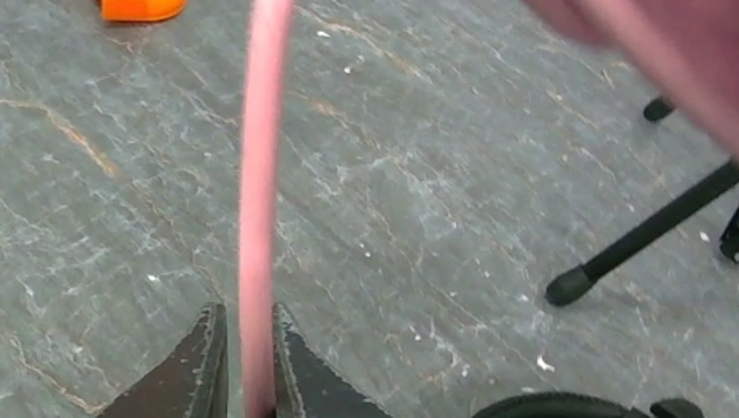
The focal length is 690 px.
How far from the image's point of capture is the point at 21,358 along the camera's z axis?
0.307 m

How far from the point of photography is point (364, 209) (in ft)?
1.479

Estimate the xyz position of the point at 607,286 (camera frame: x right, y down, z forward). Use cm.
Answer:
(15.1, 5.1, 47.3)

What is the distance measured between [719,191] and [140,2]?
39.6 cm

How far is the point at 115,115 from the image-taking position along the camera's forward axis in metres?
0.437

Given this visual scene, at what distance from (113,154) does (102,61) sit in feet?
0.314

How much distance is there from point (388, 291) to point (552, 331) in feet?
0.336

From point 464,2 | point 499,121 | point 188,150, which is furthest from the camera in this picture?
point 464,2

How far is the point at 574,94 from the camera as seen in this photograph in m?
0.625

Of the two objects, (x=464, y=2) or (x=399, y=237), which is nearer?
(x=399, y=237)

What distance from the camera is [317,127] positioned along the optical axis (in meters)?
0.490

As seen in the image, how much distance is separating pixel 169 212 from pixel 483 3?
1.370 ft

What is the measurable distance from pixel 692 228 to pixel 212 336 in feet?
1.637

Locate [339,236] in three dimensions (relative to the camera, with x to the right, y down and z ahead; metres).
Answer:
(-0.020, 0.017, 0.428)

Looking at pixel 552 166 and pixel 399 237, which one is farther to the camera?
pixel 552 166

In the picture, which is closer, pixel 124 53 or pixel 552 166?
pixel 124 53

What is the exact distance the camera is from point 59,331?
1.061ft

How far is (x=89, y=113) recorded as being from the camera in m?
0.430

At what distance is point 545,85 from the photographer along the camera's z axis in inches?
24.40

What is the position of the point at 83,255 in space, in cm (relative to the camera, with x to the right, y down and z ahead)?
(-15.7, 2.5, 35.7)

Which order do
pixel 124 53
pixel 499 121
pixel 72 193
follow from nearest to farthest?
pixel 72 193 < pixel 124 53 < pixel 499 121

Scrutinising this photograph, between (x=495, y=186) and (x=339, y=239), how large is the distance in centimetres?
13.6

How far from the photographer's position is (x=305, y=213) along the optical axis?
16.97 inches
